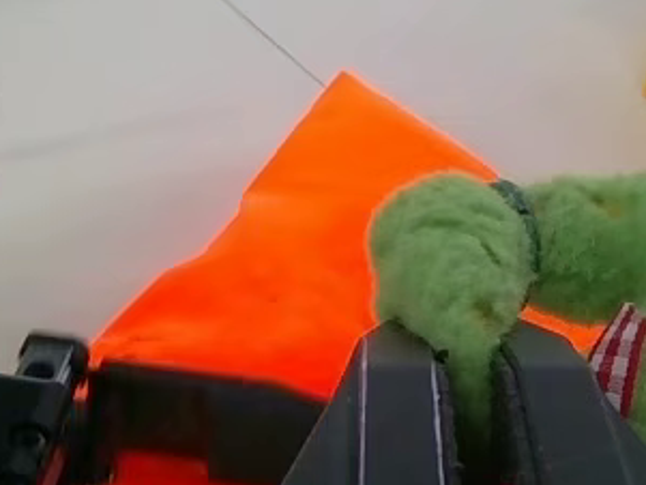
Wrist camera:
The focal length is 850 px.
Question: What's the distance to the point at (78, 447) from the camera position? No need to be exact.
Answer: Depth: 0.17 meters.

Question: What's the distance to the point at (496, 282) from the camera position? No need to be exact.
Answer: Depth: 0.09 meters.

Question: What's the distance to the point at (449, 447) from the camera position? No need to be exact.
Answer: Depth: 0.07 meters.

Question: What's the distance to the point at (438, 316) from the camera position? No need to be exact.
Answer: Depth: 0.09 meters.

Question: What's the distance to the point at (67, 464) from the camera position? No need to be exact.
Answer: Depth: 0.16 meters.

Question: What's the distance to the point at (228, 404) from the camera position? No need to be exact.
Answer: Depth: 0.17 meters.

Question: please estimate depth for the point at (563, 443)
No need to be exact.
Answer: It's roughly 0.07 meters from the lens.

